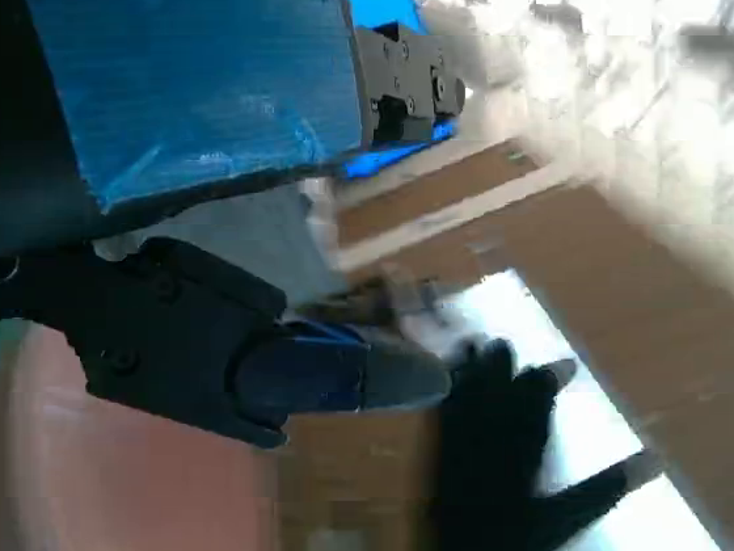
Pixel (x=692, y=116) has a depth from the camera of 106 inches.
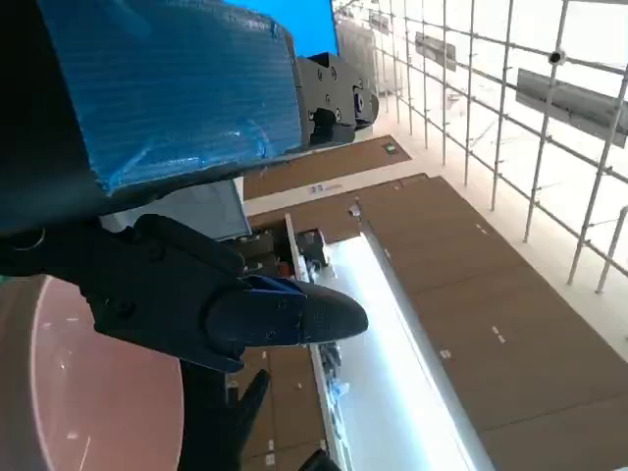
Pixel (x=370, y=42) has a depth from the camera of 194 inches.
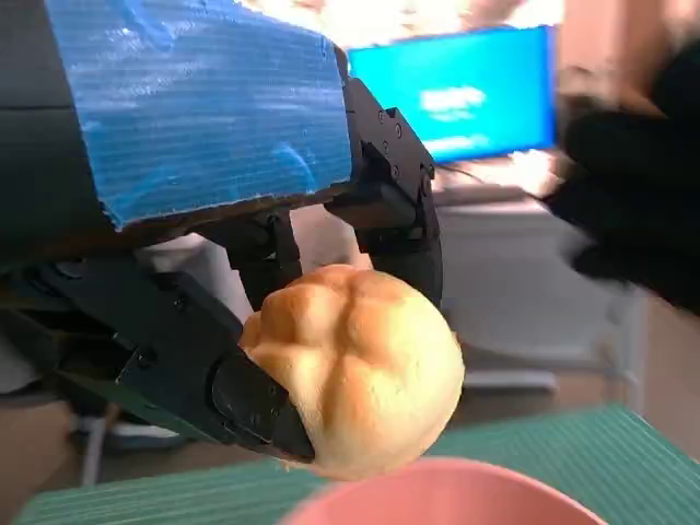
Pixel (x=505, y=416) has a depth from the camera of 59 inches.
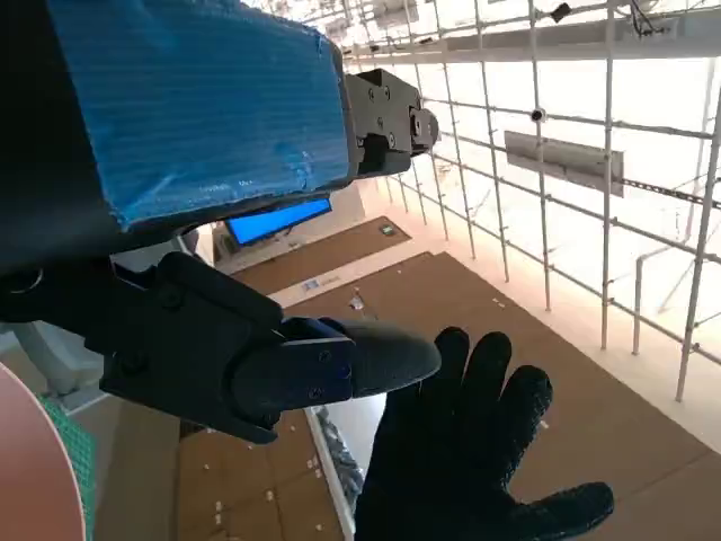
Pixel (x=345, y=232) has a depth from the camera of 201 inches.
